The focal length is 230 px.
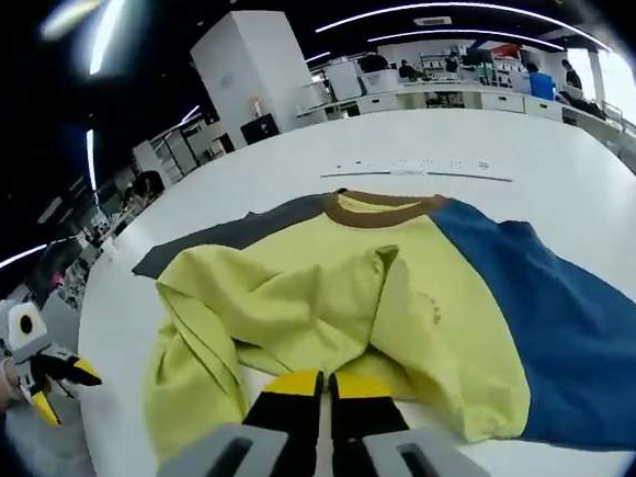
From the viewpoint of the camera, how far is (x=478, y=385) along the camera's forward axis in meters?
0.076

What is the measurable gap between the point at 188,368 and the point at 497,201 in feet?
1.015

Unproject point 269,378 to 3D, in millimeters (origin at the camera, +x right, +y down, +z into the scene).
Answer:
(-31, 88, 124)

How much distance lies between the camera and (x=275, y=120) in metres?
2.395

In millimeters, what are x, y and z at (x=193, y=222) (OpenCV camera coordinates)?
(-268, -41, 448)

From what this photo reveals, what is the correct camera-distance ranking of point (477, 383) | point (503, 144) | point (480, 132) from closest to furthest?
1. point (477, 383)
2. point (503, 144)
3. point (480, 132)

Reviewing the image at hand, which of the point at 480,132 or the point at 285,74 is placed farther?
the point at 285,74

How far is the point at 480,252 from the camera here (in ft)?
0.465

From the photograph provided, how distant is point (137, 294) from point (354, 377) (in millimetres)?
383

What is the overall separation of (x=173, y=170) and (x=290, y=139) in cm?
585.8

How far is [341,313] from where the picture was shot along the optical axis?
0.400 ft

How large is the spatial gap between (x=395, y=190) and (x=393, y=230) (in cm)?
8.9

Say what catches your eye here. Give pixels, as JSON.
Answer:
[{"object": "blue template", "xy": [557, 332]}]

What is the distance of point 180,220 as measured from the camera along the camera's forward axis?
0.512 metres

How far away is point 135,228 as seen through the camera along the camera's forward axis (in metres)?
0.827

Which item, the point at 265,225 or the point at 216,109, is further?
the point at 216,109

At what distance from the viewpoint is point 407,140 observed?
16.02 inches

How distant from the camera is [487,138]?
33.3cm
